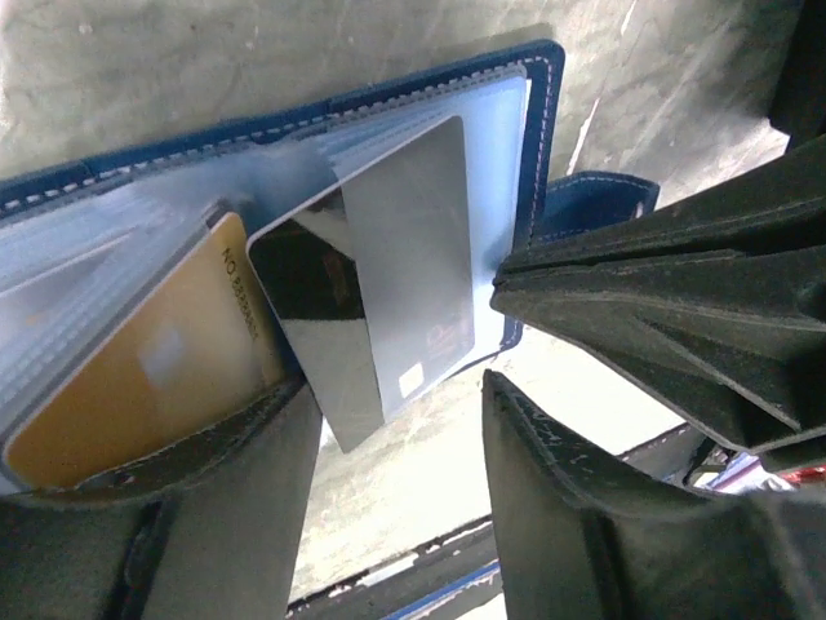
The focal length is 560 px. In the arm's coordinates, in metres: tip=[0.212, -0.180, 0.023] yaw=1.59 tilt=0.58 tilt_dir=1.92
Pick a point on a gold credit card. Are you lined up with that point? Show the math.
Gold credit card: at (185, 362)
Going straight down, the gripper lands at: (392, 370)
Offset right in the image ≈ -0.047 m
Offset up in the image ≈ 0.034 m
Image right, in the arm's axes = (cos(yaw), sin(yaw)) = (cos(1.59), sin(1.59)) = (-0.019, 1.000)
Image up, in the arm's axes = (-sin(yaw), cos(yaw)) = (-1.000, -0.019)
Move = offset right × image right + offset up × image up = -0.047 × (-0.019, 1.000) + 0.034 × (-1.000, -0.019) = (-0.033, -0.048) m
Target = tip + move = (0.212, -0.180) + (-0.033, -0.048) = (0.179, -0.228) m
Length of the move = √((-0.033)² + (-0.048)²) = 0.058 m
Lined up (within 0.02 m)? 0.058 ≥ 0.02, so no
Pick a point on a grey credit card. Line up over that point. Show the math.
Grey credit card: at (360, 264)
Going straight down, the gripper lands at: (392, 370)
Offset right in the image ≈ -0.007 m
Offset up in the image ≈ 0.039 m
Image right, in the arm's axes = (cos(yaw), sin(yaw)) = (cos(1.59), sin(1.59)) = (-0.019, 1.000)
Image up, in the arm's axes = (-sin(yaw), cos(yaw)) = (-1.000, -0.019)
Move = offset right × image right + offset up × image up = -0.007 × (-0.019, 1.000) + 0.039 × (-1.000, -0.019) = (-0.039, -0.008) m
Target = tip + move = (0.212, -0.180) + (-0.039, -0.008) = (0.173, -0.188) m
Length of the move = √((-0.039)² + (-0.008)²) = 0.040 m
Lined up already (within 0.02 m)? 0.040 ≥ 0.02, so no
